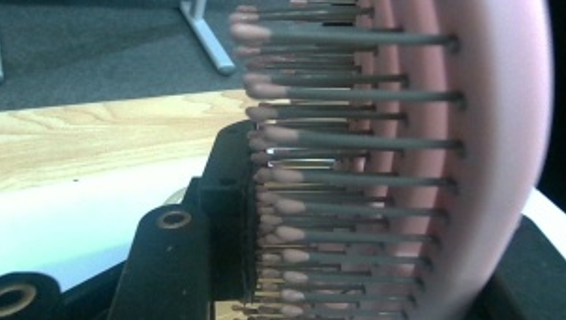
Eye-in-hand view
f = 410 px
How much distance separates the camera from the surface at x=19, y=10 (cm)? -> 138.1 cm.
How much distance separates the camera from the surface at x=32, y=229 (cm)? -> 22.4 cm.
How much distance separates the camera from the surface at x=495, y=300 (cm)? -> 6.2 cm.
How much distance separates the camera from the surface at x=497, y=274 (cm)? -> 6.4 cm.
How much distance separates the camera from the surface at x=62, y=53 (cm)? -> 130.3 cm.
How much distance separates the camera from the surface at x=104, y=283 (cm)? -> 6.7 cm.
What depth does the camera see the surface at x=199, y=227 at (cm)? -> 7.2 cm.
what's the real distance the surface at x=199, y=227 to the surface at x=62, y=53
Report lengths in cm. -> 146.5 cm.
